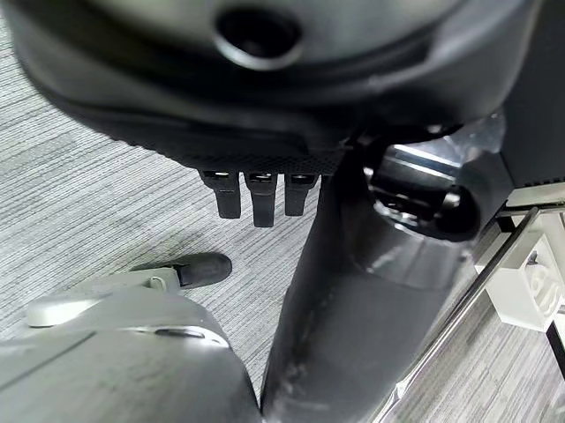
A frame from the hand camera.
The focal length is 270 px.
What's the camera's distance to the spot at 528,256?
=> Around 84.2 cm.
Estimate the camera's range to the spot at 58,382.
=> Roughly 7.2 cm.
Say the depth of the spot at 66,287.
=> That's 50.5 cm.
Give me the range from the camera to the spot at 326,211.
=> Estimated at 7.7 cm.
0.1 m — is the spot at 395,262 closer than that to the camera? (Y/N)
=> Y
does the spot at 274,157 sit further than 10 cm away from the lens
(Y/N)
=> N
